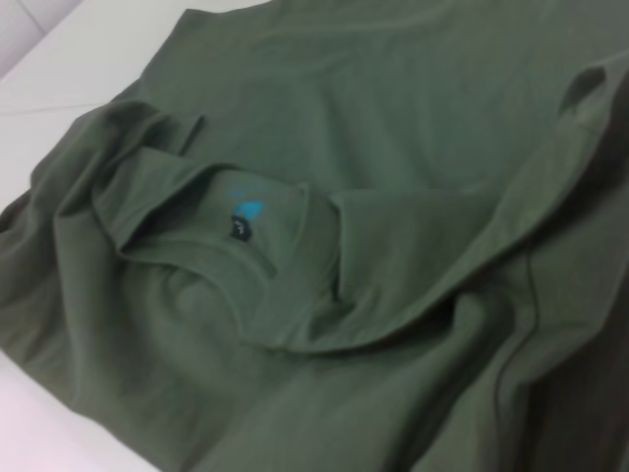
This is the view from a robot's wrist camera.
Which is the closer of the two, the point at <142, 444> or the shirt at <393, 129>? The point at <142, 444>
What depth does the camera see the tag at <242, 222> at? ~37.2 cm
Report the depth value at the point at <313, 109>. ~42.6 cm
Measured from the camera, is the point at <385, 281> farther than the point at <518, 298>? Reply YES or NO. YES
